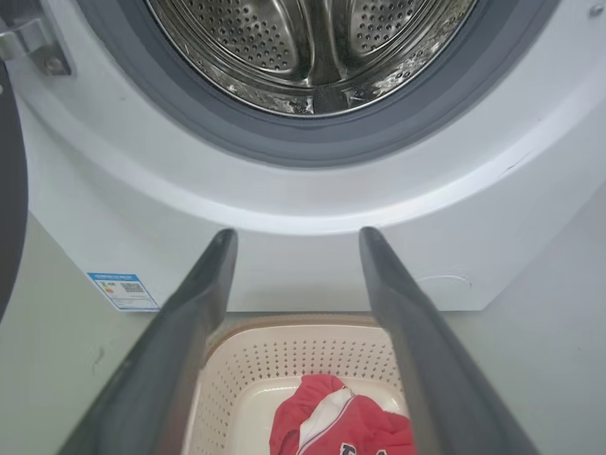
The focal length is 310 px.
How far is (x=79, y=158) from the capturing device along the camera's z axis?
0.274 m

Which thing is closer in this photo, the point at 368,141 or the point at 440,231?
the point at 368,141

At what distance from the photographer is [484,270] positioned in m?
0.418

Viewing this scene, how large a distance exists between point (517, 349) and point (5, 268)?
65.4 cm

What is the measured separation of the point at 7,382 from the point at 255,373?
386 mm

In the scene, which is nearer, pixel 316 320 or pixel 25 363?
pixel 316 320

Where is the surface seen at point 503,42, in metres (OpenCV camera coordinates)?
(0.149, -0.138, 0.219)

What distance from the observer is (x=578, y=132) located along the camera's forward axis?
0.254m

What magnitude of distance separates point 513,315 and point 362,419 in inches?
14.73

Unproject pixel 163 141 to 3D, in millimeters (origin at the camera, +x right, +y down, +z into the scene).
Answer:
(-130, -80, 286)

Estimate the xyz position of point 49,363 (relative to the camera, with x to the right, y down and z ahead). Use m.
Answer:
(-0.396, 0.212, 0.476)

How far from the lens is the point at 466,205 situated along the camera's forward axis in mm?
320

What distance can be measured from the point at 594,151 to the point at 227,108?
1.136 ft

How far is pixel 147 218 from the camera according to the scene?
33.4cm

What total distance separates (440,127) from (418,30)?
0.396 meters

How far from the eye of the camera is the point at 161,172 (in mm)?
311

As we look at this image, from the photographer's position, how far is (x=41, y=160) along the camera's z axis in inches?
10.78

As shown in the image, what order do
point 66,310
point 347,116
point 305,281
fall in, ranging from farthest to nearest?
1. point 66,310
2. point 305,281
3. point 347,116

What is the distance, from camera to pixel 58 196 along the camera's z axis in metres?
0.308

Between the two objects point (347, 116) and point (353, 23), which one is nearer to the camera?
point (347, 116)

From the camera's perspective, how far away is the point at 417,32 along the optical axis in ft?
1.797

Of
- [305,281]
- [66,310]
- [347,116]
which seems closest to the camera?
[347,116]

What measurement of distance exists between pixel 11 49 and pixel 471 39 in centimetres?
34.0
